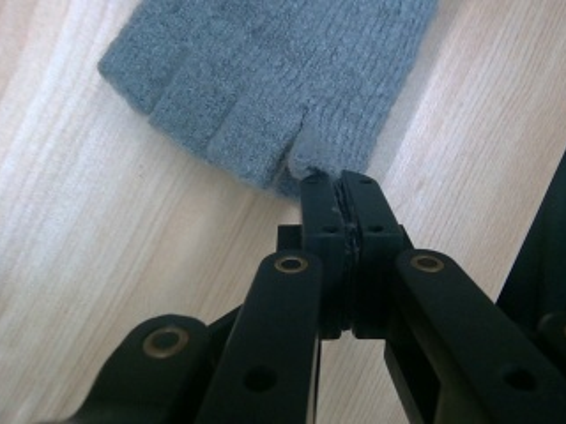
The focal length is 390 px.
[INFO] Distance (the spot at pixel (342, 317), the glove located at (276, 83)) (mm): 78
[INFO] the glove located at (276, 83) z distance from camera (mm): 126
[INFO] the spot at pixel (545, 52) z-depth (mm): 157
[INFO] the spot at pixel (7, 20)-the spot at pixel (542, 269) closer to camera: spot at pixel (7, 20)
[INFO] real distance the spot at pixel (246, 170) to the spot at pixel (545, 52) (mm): 140
